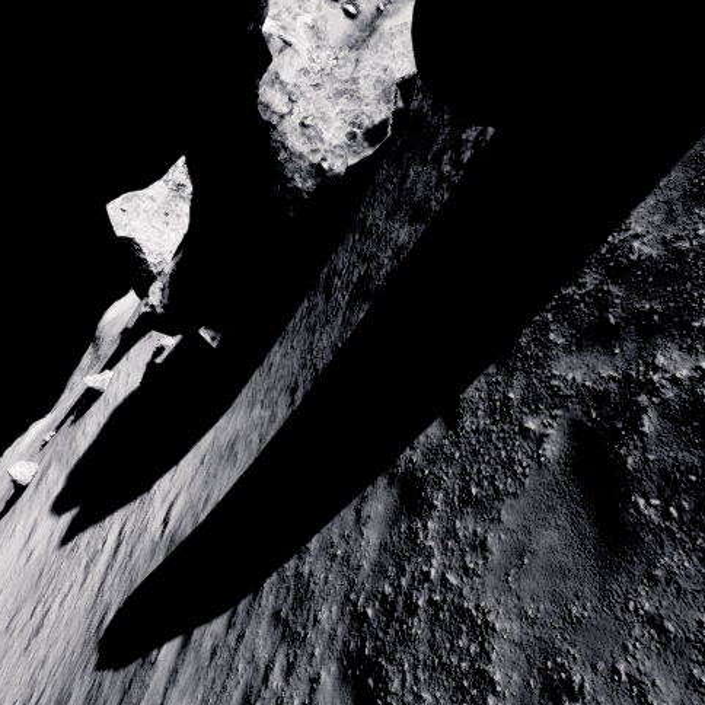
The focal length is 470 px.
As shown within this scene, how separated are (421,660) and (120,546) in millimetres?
18554

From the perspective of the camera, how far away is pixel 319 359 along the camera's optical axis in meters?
12.2

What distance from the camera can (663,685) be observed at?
7.90 feet

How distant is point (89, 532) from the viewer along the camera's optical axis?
22588 mm

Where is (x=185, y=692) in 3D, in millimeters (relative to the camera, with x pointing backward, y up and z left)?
(-7828, -6090, 2986)

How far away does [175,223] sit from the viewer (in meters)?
33.8

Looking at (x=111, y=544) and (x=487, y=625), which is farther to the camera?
(x=111, y=544)

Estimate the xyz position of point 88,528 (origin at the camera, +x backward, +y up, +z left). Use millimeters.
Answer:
(-23156, -9160, 13725)

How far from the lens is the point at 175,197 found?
111 feet

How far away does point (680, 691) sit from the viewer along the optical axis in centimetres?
233

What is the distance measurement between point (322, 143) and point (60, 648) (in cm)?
1993

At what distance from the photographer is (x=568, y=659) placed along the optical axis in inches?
114

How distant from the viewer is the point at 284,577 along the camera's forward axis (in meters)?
7.24

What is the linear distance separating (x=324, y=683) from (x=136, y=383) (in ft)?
102

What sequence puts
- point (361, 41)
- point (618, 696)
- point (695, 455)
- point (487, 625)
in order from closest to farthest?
1. point (618, 696)
2. point (695, 455)
3. point (487, 625)
4. point (361, 41)

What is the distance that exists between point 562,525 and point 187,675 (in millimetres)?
8158

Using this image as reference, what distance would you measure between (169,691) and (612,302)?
9.97 metres

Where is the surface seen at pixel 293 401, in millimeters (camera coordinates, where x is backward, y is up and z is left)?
(-12416, -1361, 1608)

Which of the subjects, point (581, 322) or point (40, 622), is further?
point (40, 622)

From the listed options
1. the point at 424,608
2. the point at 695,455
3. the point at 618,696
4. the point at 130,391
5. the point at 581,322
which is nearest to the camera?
the point at 618,696

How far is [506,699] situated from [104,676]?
1335 cm

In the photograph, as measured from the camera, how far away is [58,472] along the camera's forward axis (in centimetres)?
3117

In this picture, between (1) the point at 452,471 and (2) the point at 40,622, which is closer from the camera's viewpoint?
(1) the point at 452,471
